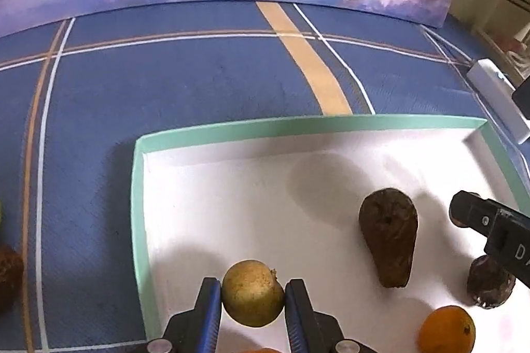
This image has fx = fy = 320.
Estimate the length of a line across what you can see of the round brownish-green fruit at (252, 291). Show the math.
True span ~ 2.7 cm
Edges: (252, 259), (252, 327)
Span in the image = 327 - 259 = 68 px
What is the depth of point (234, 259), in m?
0.163
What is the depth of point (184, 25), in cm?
25.0
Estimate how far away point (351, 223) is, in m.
0.184
